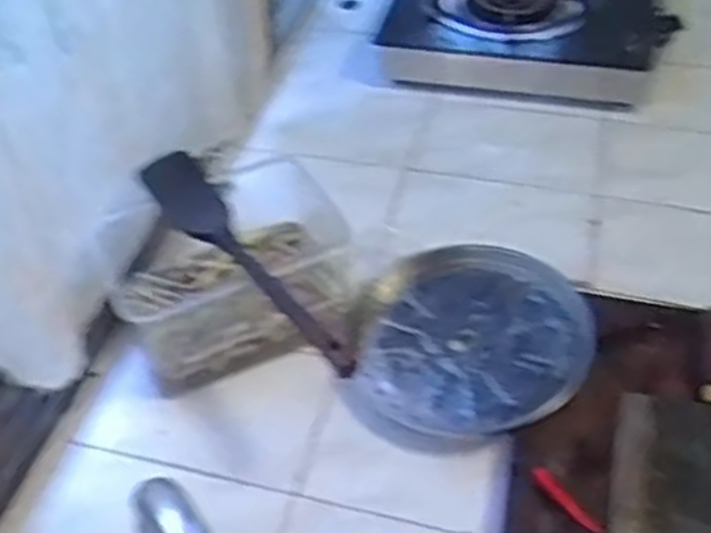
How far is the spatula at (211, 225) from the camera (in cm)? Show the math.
Edge pixels: (162, 155), (338, 376)
Real size ≈ 24.4 cm
Size in pixels = sqrt((338 - 162)^2 + (376 - 155)^2) = 283 px
Focal length ≈ 900 px
Depth = focal length * real size / size in pixels = 900 * 24.4 / 283 = 77.6 cm
